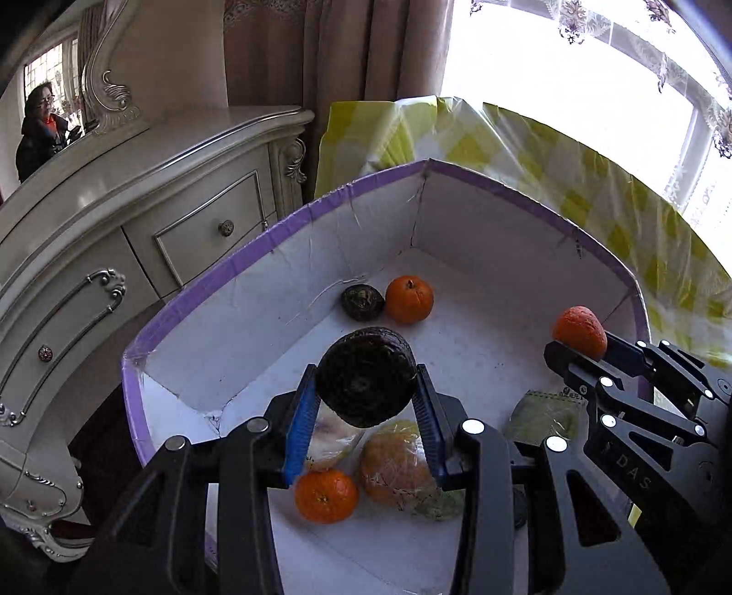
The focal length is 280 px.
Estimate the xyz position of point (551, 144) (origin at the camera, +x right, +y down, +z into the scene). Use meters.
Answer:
(0.324, -0.283, 0.361)

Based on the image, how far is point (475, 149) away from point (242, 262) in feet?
1.12

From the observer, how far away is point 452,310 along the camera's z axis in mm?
281

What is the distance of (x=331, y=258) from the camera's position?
0.23 m

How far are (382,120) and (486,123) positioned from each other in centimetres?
21.2

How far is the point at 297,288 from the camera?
21.5cm

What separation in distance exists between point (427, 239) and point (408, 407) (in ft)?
0.63

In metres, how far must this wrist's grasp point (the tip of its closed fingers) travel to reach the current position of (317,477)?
0.08

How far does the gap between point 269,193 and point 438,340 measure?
0.42 metres

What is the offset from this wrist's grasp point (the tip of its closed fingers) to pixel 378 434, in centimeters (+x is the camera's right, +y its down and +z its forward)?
(0.7, 5.0, 4.1)

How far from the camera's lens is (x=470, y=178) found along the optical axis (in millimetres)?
243

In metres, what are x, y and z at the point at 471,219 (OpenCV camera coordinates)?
(0.107, -0.087, 0.269)

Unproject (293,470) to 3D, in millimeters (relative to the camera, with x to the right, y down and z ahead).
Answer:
(-20, 46, 66)

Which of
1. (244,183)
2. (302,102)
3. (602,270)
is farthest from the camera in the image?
(302,102)

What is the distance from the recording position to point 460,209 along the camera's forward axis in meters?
0.27

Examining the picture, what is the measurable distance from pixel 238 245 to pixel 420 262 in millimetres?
334

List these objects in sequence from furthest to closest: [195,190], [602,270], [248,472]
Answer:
[195,190]
[602,270]
[248,472]

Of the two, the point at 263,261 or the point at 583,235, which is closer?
the point at 263,261

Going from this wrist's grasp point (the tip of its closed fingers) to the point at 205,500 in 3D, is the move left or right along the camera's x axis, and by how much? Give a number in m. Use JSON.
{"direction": "left", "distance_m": 0.048}

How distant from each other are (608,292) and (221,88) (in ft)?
3.17

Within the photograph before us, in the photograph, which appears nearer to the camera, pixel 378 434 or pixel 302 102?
pixel 378 434

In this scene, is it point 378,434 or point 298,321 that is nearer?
point 378,434

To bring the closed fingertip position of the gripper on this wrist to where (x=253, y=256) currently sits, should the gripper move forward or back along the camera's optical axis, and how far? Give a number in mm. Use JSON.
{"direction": "forward", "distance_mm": 31}

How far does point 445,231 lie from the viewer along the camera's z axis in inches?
11.67

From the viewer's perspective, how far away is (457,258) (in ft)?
1.01

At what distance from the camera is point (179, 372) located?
143mm

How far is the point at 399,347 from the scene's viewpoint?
0.11 m
